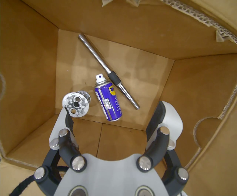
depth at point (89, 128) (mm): 238
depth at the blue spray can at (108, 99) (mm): 213
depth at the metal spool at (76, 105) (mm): 197
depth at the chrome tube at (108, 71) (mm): 216
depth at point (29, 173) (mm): 119
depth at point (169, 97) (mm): 222
